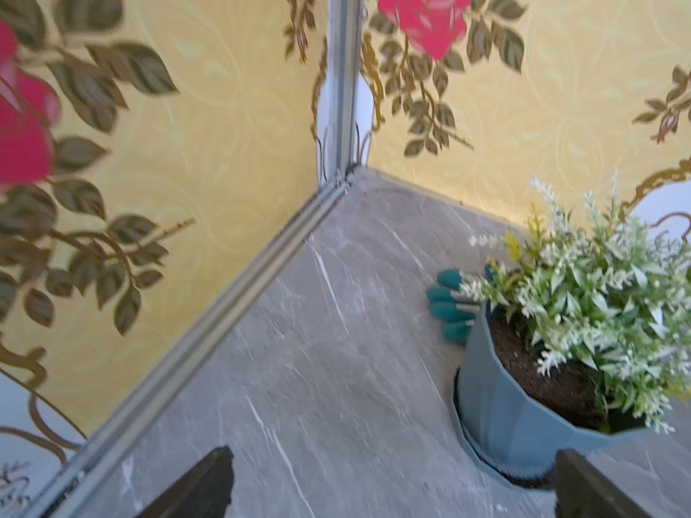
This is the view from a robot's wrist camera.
<question>Reading the picture downward from its upper edge, which comes last, the potted plant at x=503, y=403 or the teal glove at x=448, y=308?</question>
<answer>the potted plant</answer>
<question>In a NumPy image array indexed as img[row, col] with row 0 at the top, is the row index of the potted plant at x=503, y=403 smaller than that of the teal glove at x=448, y=308?</question>
<answer>no</answer>
<question>From the wrist camera's view, on which side of the gripper, right or left, could another object sit without sharing the potted plant at x=503, y=403's side?</question>
<answer>left</answer>
